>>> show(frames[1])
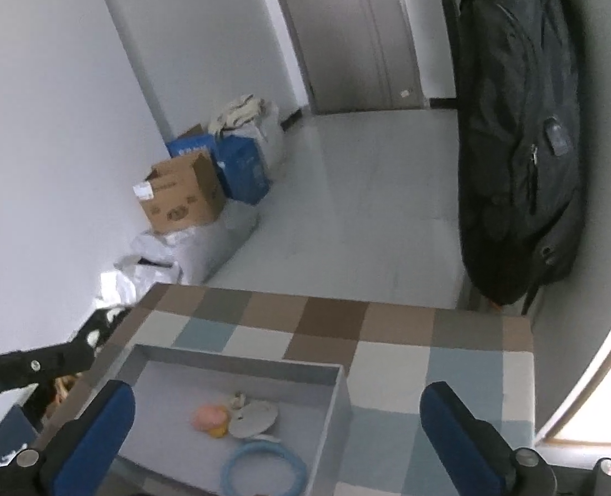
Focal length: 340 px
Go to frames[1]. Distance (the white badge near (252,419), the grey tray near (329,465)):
0.084 m.
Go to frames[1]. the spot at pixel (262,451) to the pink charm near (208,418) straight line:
0.050 m.
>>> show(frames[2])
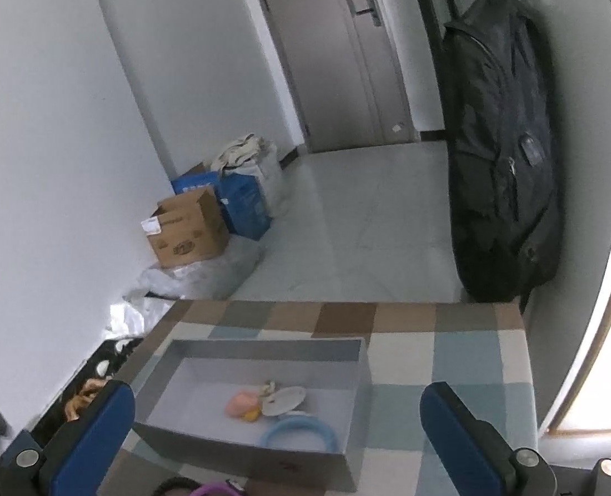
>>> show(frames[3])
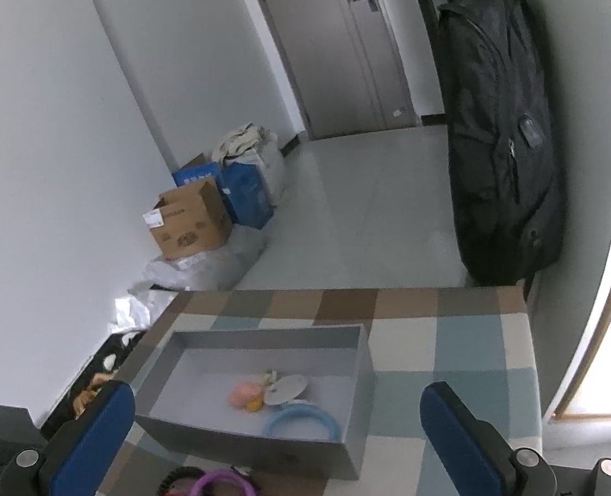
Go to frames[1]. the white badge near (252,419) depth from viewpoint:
0.235 m.
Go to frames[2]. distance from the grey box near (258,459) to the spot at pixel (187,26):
1.954 m.
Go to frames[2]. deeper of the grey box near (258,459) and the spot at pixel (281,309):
The spot at pixel (281,309).
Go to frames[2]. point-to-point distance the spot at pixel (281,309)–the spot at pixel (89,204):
0.988 m.
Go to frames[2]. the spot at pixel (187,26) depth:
1.483 m.
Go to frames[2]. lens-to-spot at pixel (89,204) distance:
1.026 m.
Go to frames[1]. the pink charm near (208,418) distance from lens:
0.231 m.
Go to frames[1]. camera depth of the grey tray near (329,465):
0.171 m.
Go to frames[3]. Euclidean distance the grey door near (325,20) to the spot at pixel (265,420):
2.478 m.
